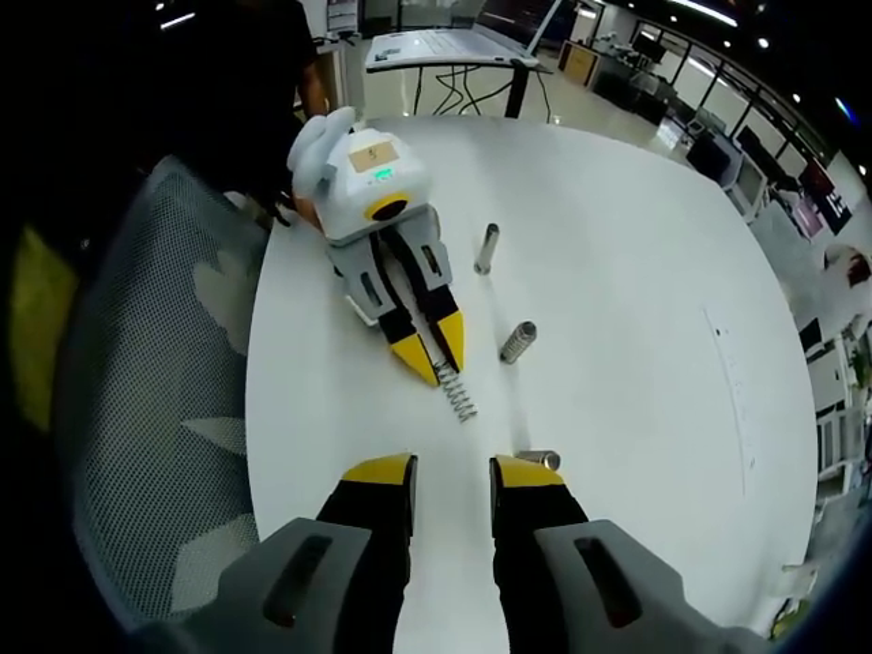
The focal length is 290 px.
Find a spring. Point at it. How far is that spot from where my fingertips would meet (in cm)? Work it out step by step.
Where the fingertips would meet: at (455, 464), depth ≈ 12.5 cm
Spring: at (450, 380), depth ≈ 23.3 cm
Forward = object depth - fingertip depth = 23.3 - 12.5 = 10.8 cm
Right of the fingertips ≈ -0.1 cm
Down from the fingertips ≈ -2.2 cm
Distance = sqrt(forward^2 + right^2 + down^2) = sqrt(10.8^2 + (-0.1)^2 + (-2.2)^2) = 11.0 cm
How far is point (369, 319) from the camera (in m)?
0.202
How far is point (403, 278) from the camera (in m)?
0.269
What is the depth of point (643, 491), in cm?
19.8
